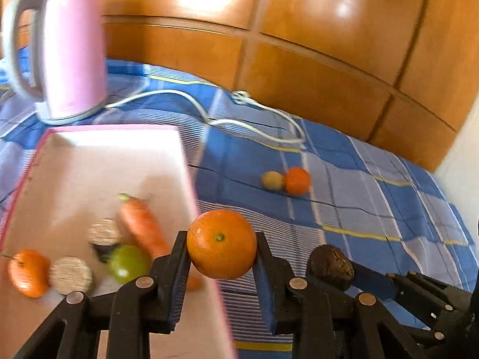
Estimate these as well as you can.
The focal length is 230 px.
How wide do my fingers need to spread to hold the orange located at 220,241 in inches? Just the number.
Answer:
1.2
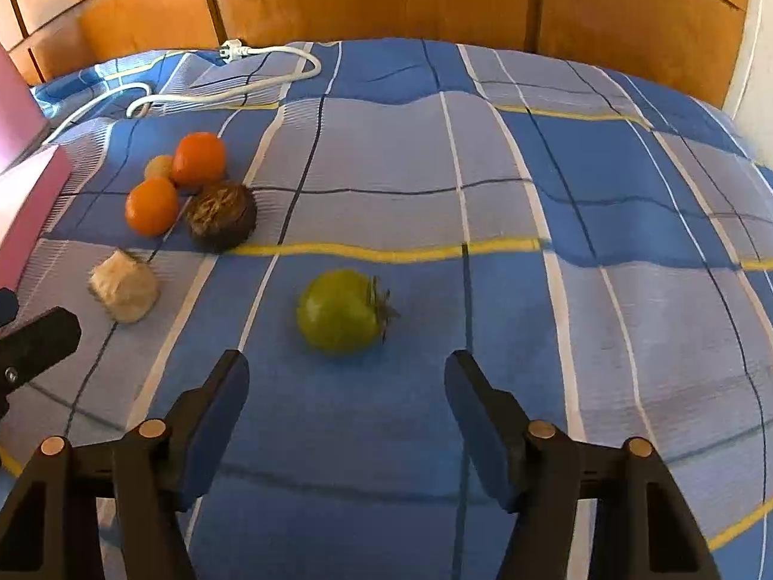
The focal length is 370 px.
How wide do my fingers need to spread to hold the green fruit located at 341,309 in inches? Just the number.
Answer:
1.2
